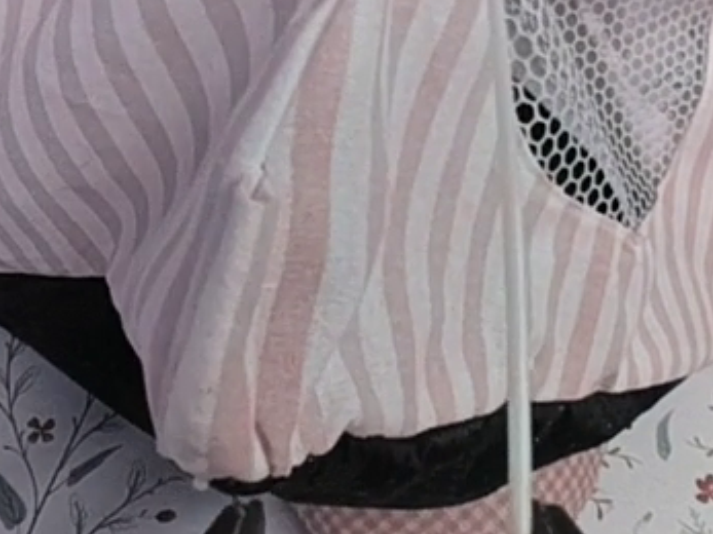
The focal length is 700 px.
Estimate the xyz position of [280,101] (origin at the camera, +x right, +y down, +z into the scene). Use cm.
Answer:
(-1.3, -2.8, 11.8)

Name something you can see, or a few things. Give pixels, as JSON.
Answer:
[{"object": "thin white pole", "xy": [518, 313]}]

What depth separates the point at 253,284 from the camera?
0.117m

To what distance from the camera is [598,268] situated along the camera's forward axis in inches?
8.84

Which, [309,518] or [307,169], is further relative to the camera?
[309,518]

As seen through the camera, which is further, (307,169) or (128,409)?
(128,409)

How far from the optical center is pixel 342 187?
0.413 feet

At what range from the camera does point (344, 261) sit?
13.0 cm

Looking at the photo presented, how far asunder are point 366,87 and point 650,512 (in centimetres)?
27.3

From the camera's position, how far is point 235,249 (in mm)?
114

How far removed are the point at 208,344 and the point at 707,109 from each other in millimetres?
257

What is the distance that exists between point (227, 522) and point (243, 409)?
0.032 m

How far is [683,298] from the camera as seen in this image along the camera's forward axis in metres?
0.288

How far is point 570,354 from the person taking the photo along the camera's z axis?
22.5 centimetres

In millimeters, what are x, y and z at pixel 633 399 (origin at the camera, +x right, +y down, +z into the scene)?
(109, 55, 261)

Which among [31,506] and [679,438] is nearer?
[31,506]

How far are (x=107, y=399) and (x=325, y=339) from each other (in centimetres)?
19.9

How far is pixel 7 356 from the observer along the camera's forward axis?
12.06 inches
